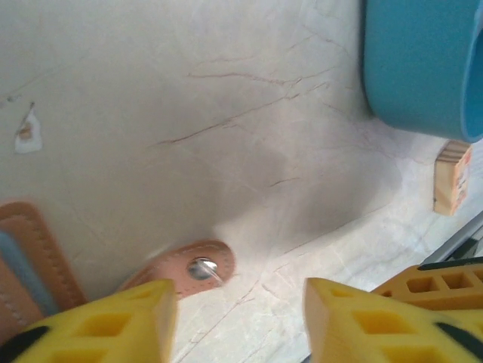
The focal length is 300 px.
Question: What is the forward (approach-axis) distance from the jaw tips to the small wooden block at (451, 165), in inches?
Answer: 5.5 inches along the approach axis.

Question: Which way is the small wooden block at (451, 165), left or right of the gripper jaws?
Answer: The small wooden block at (451, 165)? right.

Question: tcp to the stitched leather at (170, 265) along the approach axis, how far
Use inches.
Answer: That'd be 0.5 inches.

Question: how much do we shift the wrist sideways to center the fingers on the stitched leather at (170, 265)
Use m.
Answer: 0.024 metres to the left, more or less.

